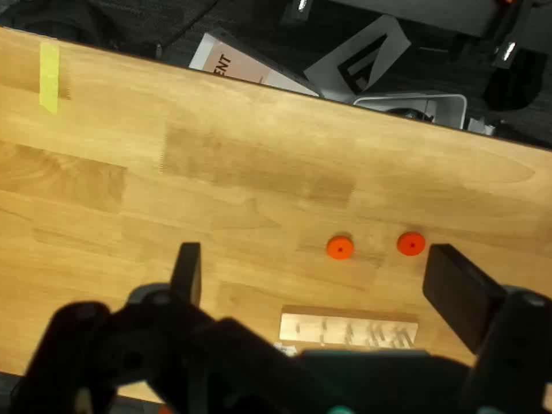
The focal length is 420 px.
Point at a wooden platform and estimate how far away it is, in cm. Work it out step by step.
Position in the image: (318, 328)
Edge pixels: (279, 326), (416, 333)
Size in pixels = sqrt((416 - 279)^2 + (333 - 326)^2) = 137 px
Actual size ≈ 21.8 cm
Depth = focal length * actual size / size in pixels = 420 * 21.8 / 137 = 66.8 cm
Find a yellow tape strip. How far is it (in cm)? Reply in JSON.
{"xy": [49, 77], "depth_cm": 55.8}
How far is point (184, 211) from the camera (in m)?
0.626
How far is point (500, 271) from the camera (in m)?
0.632
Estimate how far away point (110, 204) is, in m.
0.629
